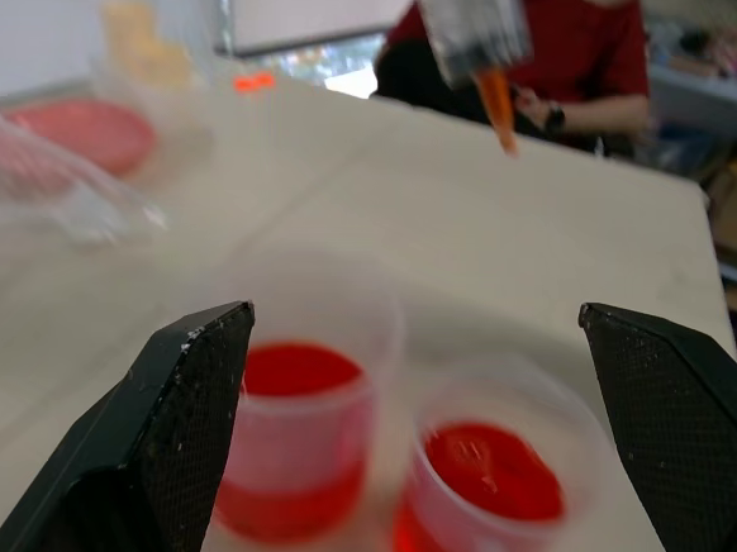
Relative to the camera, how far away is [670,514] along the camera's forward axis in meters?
0.071

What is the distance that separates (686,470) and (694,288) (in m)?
0.463

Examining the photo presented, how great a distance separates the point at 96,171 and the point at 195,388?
38.9 cm

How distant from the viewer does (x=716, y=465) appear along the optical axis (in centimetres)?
6.2

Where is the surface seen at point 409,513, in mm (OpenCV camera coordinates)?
(17, 96, 201)

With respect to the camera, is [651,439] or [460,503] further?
[460,503]

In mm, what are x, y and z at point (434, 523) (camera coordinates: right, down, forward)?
(24, 91, 182)

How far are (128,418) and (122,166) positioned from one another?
459 millimetres

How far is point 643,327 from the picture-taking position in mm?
80

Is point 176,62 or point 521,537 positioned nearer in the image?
point 521,537

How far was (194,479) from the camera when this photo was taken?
6.9 cm

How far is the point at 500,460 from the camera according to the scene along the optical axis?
20.9cm

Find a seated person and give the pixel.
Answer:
(575, 63)

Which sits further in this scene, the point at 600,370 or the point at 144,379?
the point at 600,370

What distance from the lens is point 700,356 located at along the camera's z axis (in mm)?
70

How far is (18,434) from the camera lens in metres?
0.257

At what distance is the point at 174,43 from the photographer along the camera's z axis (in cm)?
51.8
